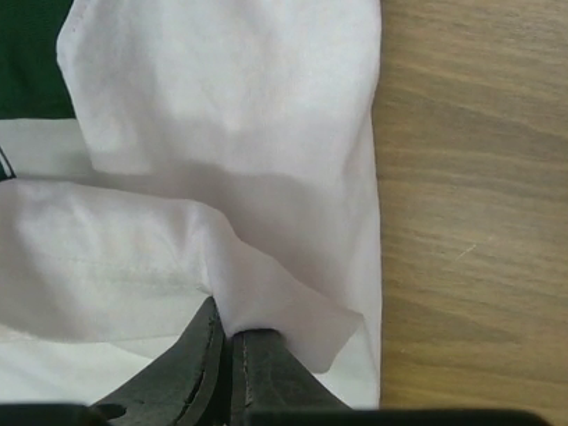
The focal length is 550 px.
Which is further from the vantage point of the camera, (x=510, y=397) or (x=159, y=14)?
(x=510, y=397)

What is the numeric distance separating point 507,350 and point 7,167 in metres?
0.201

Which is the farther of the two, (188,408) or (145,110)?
(145,110)

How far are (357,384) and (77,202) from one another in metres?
0.120

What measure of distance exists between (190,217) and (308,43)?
61 mm

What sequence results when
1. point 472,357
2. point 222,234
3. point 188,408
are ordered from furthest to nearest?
point 472,357 > point 222,234 > point 188,408

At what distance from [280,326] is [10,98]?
114 mm

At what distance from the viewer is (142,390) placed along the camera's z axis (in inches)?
3.17

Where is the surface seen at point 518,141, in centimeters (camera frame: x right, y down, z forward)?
(7.6, -2.3, 18.2)

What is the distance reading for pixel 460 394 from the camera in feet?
0.732

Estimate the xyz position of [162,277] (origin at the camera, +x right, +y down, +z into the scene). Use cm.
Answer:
(-3.6, 1.9, 16.0)

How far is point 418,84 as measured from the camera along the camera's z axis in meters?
0.178

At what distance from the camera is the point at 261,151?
17.7cm

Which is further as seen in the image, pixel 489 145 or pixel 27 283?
pixel 489 145

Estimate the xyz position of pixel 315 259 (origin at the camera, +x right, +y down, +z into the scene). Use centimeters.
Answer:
(1.0, 1.6, 18.7)

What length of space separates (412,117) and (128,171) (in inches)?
3.71

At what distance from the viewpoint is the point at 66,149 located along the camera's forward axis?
192 mm

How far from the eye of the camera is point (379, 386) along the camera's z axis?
20.8 centimetres

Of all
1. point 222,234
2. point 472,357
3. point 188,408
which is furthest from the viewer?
point 472,357

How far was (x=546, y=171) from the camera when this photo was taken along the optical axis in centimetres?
18.5

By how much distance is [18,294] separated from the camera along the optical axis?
0.514 feet

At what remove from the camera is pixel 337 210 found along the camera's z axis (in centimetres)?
18.2

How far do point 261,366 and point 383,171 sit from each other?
112mm
